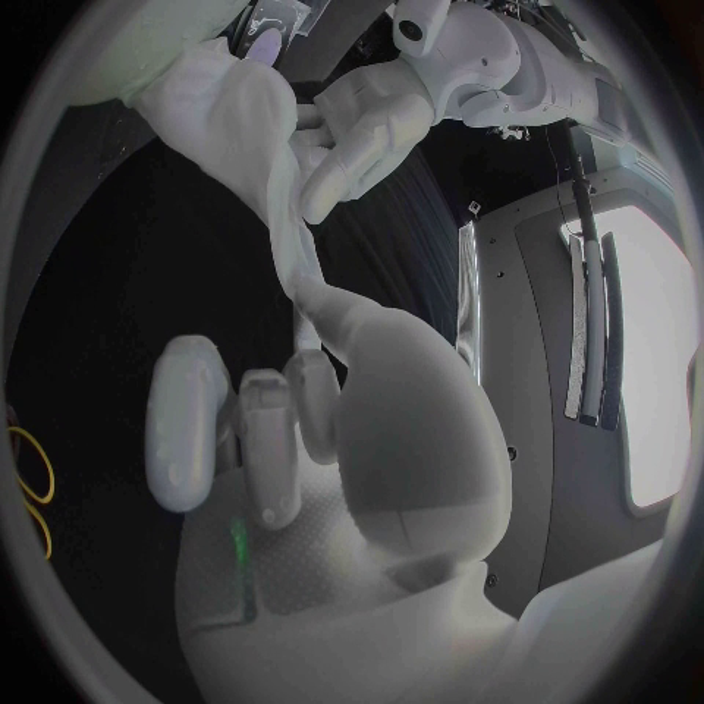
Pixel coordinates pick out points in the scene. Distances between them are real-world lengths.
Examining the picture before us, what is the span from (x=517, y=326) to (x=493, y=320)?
23.2 cm

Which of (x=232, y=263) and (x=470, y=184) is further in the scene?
(x=470, y=184)

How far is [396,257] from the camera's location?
3.752 feet

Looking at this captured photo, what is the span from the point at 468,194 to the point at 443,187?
0.354 m

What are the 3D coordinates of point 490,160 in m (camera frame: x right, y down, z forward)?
(1.798, -1.907, 1.626)

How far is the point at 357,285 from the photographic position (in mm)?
889

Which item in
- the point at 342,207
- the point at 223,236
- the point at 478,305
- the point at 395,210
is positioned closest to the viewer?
the point at 223,236

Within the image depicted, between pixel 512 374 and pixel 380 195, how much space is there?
4.427ft

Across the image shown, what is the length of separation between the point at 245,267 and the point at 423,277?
1.221m

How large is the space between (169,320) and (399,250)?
1213mm

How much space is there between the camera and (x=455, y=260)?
2013 mm

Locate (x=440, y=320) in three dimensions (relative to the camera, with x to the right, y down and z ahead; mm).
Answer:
(763, -200, 1489)

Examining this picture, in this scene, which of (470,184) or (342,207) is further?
(470,184)

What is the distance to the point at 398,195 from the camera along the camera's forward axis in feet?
4.131

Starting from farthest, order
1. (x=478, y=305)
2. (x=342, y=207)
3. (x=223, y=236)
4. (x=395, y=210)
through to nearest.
(x=478, y=305) > (x=395, y=210) > (x=342, y=207) > (x=223, y=236)

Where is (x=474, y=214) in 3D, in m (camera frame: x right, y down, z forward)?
(1.786, -1.525, 2.169)

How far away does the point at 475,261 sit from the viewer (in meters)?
1.907

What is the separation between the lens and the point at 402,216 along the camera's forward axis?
4.143 ft

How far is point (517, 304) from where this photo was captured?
1.299 metres

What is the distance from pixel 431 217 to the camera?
1674mm

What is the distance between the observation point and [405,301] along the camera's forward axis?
1.162 meters

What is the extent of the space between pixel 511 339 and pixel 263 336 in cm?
169.1

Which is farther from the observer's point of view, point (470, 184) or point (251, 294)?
point (470, 184)
